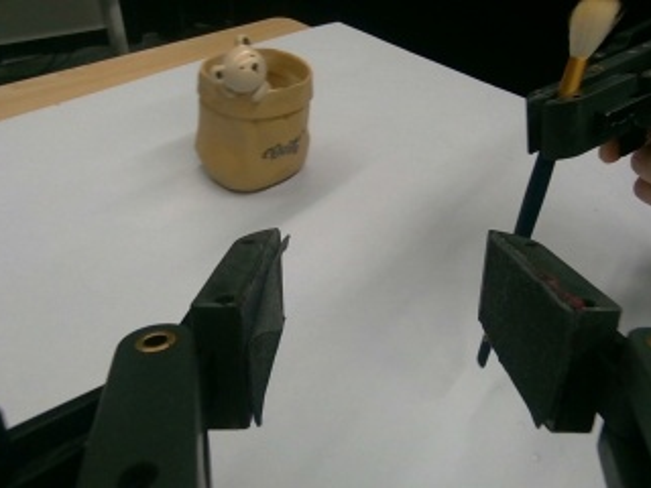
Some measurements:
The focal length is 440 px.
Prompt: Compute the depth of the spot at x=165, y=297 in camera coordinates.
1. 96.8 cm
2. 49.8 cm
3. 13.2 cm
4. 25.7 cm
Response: 4

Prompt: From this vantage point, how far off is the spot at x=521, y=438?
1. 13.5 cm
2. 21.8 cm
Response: 2

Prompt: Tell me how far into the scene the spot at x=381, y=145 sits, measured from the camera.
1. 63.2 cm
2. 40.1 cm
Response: 2

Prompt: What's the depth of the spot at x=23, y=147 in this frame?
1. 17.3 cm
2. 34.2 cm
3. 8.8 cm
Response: 2

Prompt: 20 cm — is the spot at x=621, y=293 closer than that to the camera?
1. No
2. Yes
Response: 1

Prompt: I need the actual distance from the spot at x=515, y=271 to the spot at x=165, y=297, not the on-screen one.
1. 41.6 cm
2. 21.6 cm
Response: 2

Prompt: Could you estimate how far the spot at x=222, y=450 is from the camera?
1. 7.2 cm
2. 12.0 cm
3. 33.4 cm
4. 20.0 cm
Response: 4

